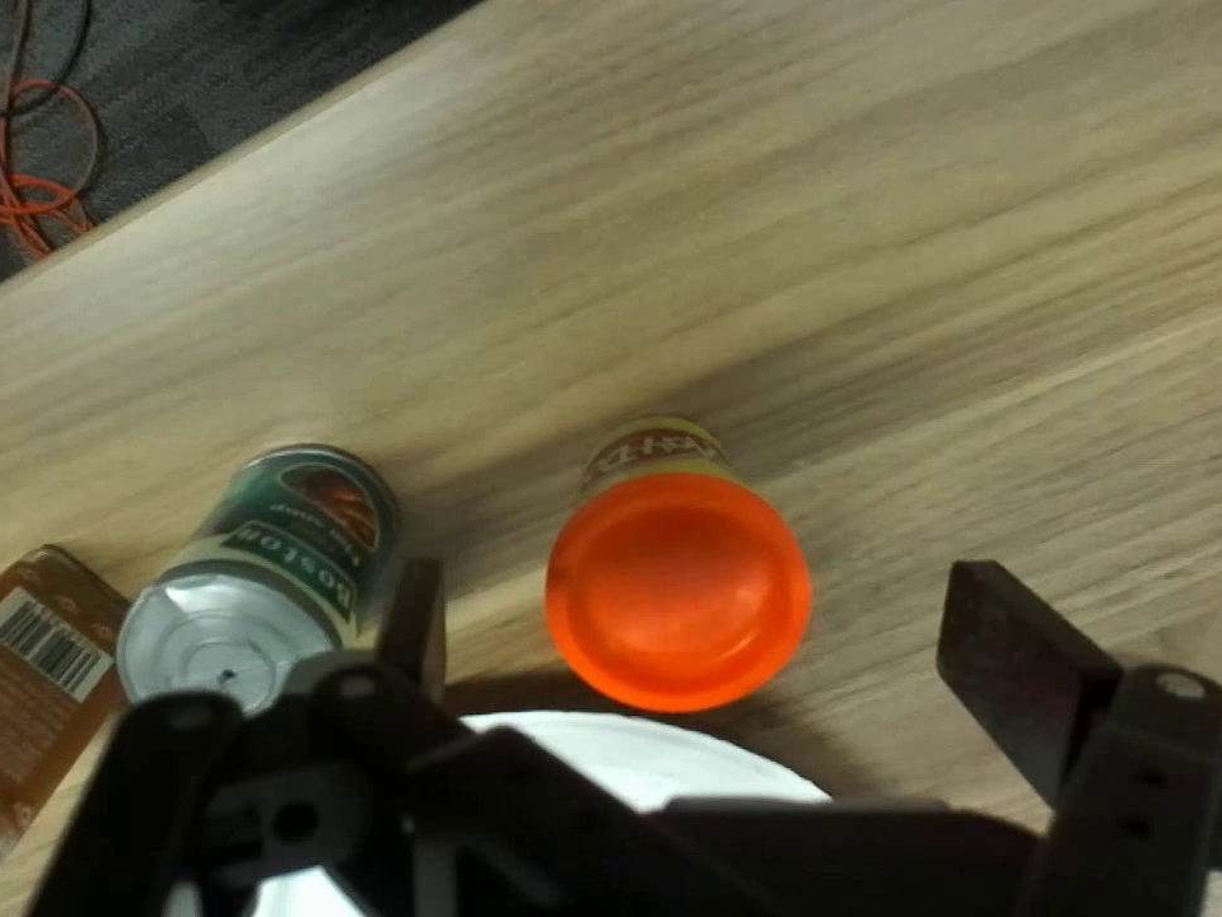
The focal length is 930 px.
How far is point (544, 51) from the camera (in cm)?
19.4
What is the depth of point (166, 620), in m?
0.178
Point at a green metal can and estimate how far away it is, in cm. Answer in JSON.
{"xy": [269, 562], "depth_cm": 18.2}
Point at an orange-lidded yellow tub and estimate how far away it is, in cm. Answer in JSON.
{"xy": [677, 591], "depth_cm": 18.2}
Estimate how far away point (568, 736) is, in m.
0.236
